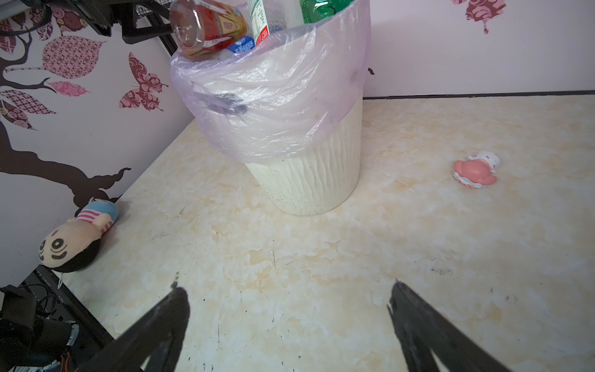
**Question:** How far back from the lens is the small pink toy? A rough figure will do. Use a full sentence.
**Answer:** The small pink toy has a depth from the camera of 35 cm.

**Question:** Left or right: which way must the jaws travel to line up with the small pink toy? Use a full sentence.
**Answer:** The side of the gripper that the small pink toy is on is the right.

